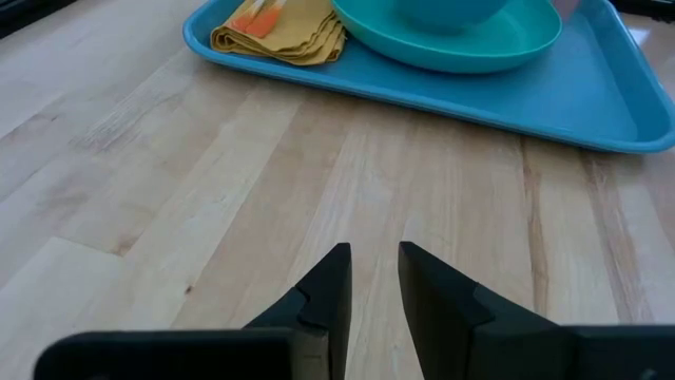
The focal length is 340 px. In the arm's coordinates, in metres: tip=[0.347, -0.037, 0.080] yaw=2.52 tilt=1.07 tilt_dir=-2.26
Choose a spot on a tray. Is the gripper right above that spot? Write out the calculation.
Tray: at (584, 98)
Spot straight below the gripper: (339, 343)
Error right in the image ≈ 0.236 m
Error up in the image ≈ 0.228 m
Image right, in the arm's axes = (cos(yaw), sin(yaw)) = (cos(2.52), sin(2.52)) = (-0.813, 0.582)
Image up, in the arm's axes = (-sin(yaw), cos(yaw)) = (-0.582, -0.813)
Move = error right × image right + error up × image up = 0.236 × (-0.813, 0.582) + 0.228 × (-0.582, -0.813) = (-0.325, -0.048) m
Goal = tip + move = (0.347, -0.037) + (-0.325, -0.048) = (0.022, -0.085) m
Length of the move = √((-0.325)² + (-0.048)²) = 0.329 m
Lined up (within 0.02 m)? 0.329 ≥ 0.02, so no
